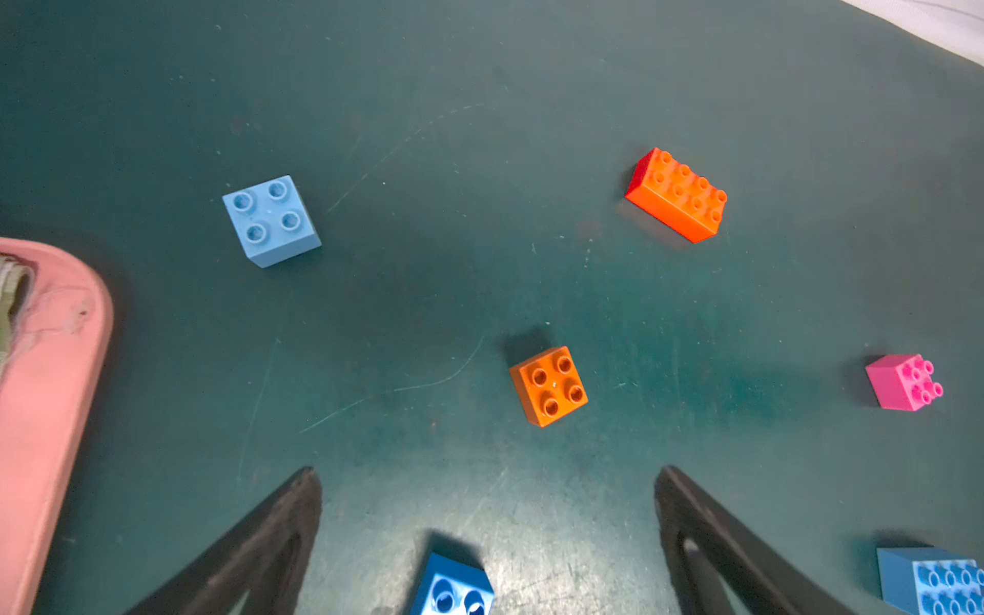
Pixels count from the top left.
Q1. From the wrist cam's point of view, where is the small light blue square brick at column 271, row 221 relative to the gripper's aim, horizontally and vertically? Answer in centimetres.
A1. 11 left, 4 up

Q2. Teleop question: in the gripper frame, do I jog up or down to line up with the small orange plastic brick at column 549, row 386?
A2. down

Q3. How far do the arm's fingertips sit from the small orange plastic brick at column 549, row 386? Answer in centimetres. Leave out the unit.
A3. 10

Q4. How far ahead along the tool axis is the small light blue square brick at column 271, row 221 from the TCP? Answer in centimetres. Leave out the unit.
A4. 11

